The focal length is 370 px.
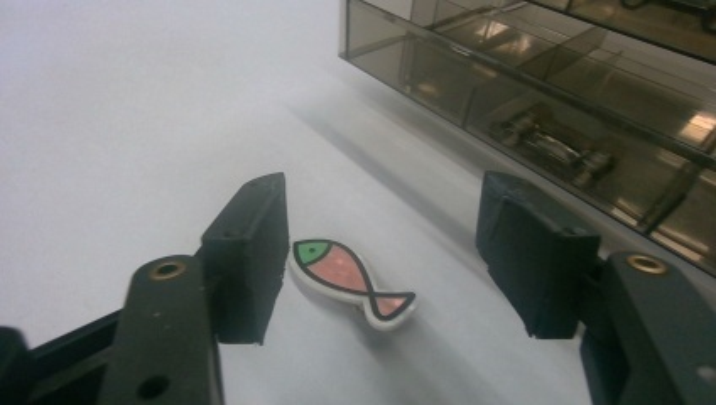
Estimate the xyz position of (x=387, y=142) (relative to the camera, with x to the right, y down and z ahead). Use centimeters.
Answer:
(1.6, -3.2, 19.9)

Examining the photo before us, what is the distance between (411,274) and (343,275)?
28 mm

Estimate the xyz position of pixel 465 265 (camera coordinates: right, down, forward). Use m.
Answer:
(0.044, 0.026, 0.149)

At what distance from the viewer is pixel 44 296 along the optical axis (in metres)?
0.130

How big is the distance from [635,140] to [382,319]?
9.0cm

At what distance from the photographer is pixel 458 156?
0.637ft

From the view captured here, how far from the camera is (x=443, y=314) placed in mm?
134

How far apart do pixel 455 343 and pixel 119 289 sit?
0.122 m

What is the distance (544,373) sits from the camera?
121mm

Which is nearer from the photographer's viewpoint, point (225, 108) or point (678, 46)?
point (678, 46)

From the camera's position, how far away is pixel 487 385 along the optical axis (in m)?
0.118

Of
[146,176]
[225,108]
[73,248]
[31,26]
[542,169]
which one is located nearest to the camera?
[542,169]

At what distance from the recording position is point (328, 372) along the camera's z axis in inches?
4.63

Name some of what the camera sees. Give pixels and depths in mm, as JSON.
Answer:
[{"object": "fish token", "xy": [350, 279], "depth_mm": 132}]

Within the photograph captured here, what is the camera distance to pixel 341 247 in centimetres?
14.5

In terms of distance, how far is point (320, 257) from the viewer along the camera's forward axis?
0.461 ft

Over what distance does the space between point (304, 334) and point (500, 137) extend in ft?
0.318

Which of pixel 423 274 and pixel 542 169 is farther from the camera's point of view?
pixel 423 274
